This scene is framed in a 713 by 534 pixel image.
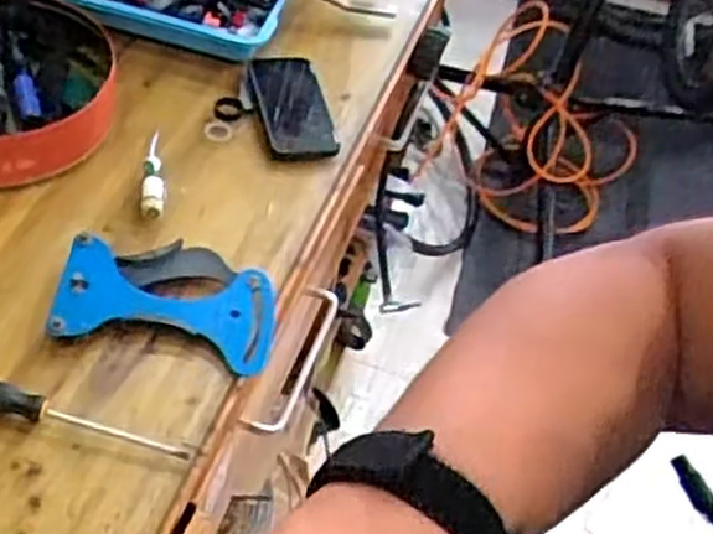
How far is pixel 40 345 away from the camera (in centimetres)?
82.6

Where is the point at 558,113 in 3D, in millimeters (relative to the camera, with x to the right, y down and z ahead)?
(490, -380, 2436)

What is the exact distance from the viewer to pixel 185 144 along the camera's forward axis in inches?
41.69

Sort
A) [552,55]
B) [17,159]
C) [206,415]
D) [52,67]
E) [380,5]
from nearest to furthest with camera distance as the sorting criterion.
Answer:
[206,415] → [17,159] → [52,67] → [380,5] → [552,55]

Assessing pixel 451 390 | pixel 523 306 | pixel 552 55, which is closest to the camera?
pixel 451 390

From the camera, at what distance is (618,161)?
8.760 feet

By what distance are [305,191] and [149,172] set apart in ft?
0.59

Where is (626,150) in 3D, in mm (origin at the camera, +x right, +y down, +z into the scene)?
(717, -316, 2685)

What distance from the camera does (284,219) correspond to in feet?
3.39

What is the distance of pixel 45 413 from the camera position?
2.504 feet

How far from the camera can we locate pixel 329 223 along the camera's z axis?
3.517 feet

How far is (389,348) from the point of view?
191.9 cm

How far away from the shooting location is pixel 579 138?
249.7 cm

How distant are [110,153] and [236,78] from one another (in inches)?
8.52

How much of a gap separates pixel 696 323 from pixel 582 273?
1.92 inches

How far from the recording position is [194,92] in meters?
1.12

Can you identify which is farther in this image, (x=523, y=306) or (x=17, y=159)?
(x=17, y=159)

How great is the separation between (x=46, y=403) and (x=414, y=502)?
53.9 centimetres

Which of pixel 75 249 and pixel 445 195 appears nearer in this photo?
pixel 75 249

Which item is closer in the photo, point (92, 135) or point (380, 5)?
point (92, 135)

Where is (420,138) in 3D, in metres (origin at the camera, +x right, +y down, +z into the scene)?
(0.137, -0.282, 2.128)

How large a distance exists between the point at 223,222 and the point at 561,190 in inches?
57.62

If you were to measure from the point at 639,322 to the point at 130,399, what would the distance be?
527mm
